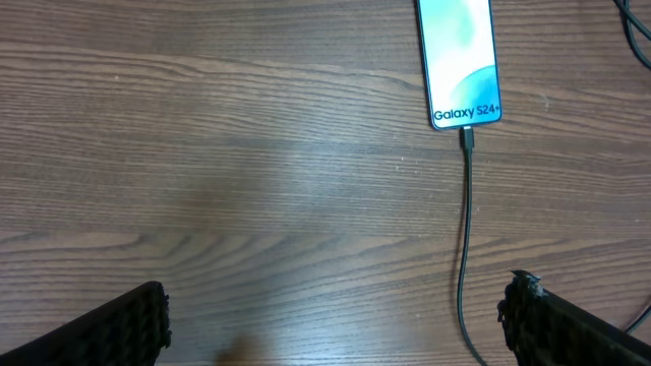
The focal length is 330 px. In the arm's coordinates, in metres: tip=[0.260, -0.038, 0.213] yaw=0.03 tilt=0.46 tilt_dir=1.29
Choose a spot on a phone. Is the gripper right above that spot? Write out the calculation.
Phone: at (458, 39)
Spot straight below the gripper: (289, 212)
Error right in the picture ~ 0.164 m
Error up in the picture ~ 0.172 m
Picture right, in the arm's axes = (cos(yaw), sin(yaw)) = (cos(0.03), sin(0.03)) = (1.000, 0.030)
Picture up, in the arm's axes = (-sin(yaw), cos(yaw)) = (-0.030, 1.000)
Move = error right * picture right + error up * picture up = 0.164 * (1.000, 0.030) + 0.172 * (-0.030, 1.000) = (0.159, 0.177) m
Target = tip + move = (0.260, -0.038) + (0.159, 0.177) = (0.419, 0.139) m
Length of the move = sqrt(0.159**2 + 0.177**2) = 0.238 m
Lined up (within 0.02 m)? 0.238 >= 0.02, so no
